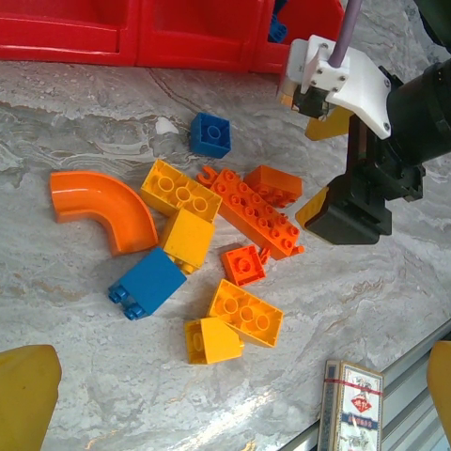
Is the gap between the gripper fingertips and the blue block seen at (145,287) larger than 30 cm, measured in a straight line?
No.
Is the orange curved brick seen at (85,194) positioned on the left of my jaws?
Yes.
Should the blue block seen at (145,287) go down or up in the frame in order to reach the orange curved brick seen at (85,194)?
Up.
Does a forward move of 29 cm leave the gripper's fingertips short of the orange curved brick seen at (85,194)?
No.
